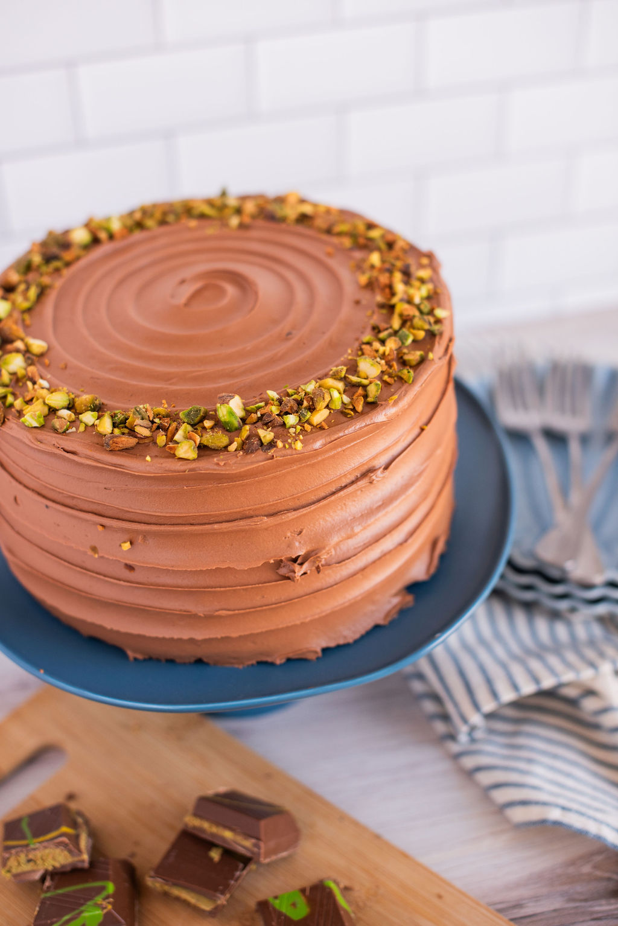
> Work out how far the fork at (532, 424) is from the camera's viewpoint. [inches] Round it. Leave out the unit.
29
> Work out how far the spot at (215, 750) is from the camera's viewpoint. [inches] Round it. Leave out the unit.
23
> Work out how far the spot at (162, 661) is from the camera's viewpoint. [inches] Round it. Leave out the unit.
22
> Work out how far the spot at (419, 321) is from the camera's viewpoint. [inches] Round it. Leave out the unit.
22
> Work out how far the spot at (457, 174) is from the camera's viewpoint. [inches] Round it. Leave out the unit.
36
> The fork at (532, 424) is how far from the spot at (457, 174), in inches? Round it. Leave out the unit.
10
